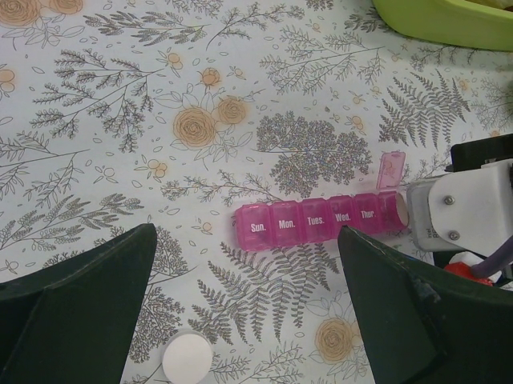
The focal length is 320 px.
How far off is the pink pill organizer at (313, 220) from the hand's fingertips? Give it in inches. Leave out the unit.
5.7

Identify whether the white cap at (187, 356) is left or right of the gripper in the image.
left

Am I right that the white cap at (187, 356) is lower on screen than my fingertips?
yes

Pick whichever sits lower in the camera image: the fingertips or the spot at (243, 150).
the fingertips

